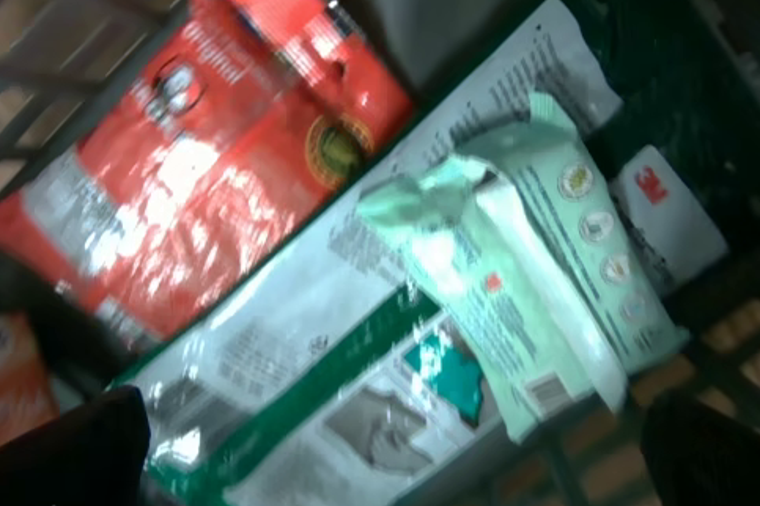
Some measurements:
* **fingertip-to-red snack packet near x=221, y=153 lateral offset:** left by 5.7 centimetres
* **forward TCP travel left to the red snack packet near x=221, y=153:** 9.8 centimetres
